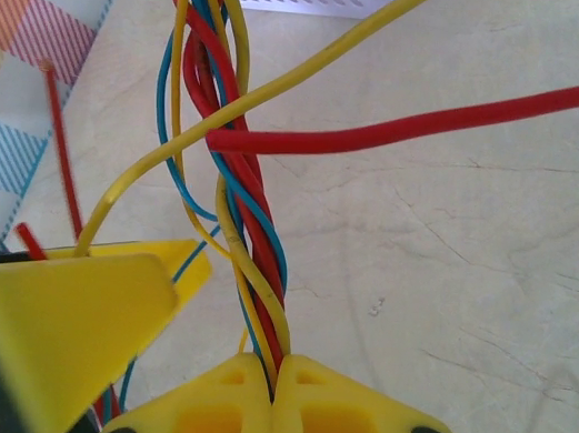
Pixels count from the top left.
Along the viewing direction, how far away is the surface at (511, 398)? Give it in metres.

Its depth is about 0.195 metres.

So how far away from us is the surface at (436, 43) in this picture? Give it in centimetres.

I'd say 26.5 centimetres.

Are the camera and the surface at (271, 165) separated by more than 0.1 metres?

yep

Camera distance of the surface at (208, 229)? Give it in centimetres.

It's 33.6 centimetres away.

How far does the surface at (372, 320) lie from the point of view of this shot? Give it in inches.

Its depth is about 9.5 inches.

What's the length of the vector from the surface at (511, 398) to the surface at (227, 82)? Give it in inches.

They're about 7.3 inches apart.

